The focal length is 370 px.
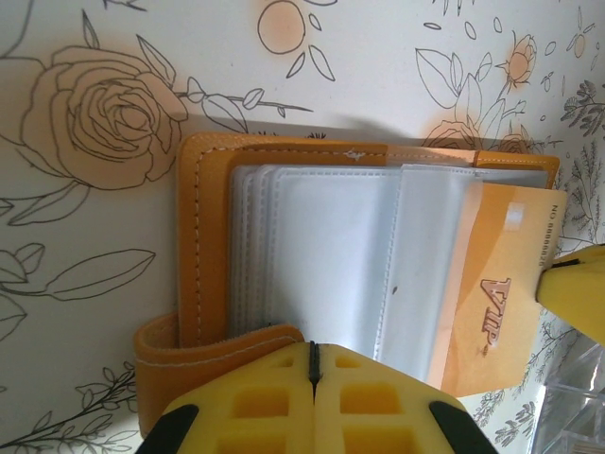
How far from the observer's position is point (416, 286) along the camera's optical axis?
0.118 meters

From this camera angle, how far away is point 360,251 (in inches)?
3.89

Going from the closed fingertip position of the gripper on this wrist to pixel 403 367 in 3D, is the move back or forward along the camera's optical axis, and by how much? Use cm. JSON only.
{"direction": "forward", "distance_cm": 3.1}

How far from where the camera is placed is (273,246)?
8.5 cm

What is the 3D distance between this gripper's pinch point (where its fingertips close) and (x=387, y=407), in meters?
0.027

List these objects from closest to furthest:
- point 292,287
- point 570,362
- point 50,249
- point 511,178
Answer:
1. point 50,249
2. point 292,287
3. point 511,178
4. point 570,362

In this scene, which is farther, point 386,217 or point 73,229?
point 386,217

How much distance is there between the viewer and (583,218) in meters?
0.209

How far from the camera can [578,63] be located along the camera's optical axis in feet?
0.538

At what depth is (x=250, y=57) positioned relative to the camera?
3.21 inches

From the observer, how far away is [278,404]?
72mm

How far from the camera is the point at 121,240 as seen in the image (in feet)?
0.248

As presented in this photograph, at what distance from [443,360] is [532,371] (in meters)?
0.126

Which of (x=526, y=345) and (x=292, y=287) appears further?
(x=526, y=345)

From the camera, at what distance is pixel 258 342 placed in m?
0.083

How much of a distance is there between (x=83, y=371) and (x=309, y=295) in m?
0.052

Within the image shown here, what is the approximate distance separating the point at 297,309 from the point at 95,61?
2.67 inches

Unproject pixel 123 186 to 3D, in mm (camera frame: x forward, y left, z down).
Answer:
(73, 37, -8)

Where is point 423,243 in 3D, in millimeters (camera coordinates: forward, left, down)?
(114, -36, 5)

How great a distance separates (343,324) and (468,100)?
0.088m

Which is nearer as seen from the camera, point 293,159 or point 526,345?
point 293,159

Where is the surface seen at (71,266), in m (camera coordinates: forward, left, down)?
(0.072, 0.046, 0.008)

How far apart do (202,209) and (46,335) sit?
39 millimetres

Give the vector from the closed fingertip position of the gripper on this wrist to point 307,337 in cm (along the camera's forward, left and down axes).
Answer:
(0.3, 0.1, -0.6)

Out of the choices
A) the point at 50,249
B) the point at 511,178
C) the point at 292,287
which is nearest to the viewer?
the point at 50,249

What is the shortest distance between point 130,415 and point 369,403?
0.184 ft

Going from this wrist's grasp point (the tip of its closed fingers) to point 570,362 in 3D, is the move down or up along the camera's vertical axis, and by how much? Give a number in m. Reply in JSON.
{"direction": "down", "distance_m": 0.060}
